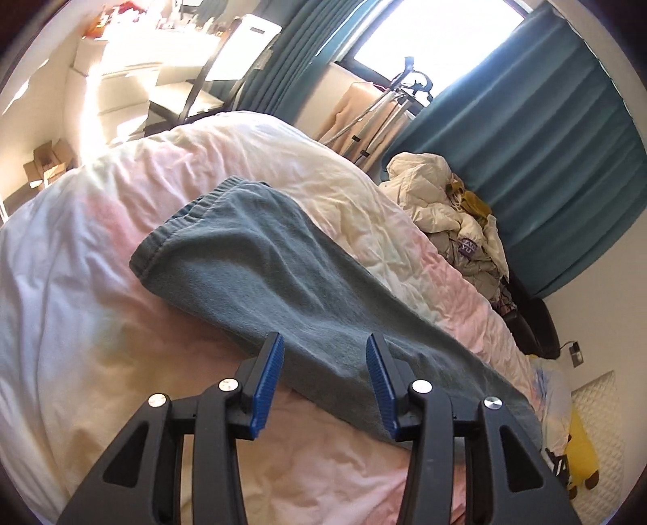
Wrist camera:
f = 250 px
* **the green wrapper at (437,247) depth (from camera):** green wrapper not found
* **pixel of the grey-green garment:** (263,259)
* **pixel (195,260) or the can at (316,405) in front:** not in this picture
